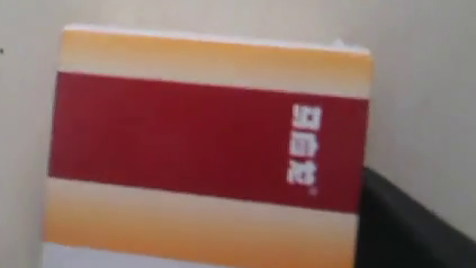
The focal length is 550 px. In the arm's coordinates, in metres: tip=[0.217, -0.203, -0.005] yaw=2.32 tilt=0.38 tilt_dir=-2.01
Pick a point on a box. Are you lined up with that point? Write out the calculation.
Box: pixel (207, 182)
Where the gripper would land: (167, 202)
Offset right in the image ~ 0.010 m
Offset up in the image ~ 0.010 m
Image right, in the arm's axes = (cos(yaw), sin(yaw)) = (cos(2.32), sin(2.32)) = (-0.681, 0.732)
Image up, in the arm's axes = (-sin(yaw), cos(yaw)) = (-0.732, -0.681)
Move = offset right * image right + offset up * image up = 0.010 * (-0.681, 0.732) + 0.010 * (-0.732, -0.681) = (-0.014, 0.001) m
New position = tip + move = (0.217, -0.203) + (-0.014, 0.001) = (0.203, -0.202) m
Length of the move = sqrt((-0.014)**2 + 0.001**2) = 0.014 m
Lined up (within 0.02 m)? 0.014 < 0.02, so yes
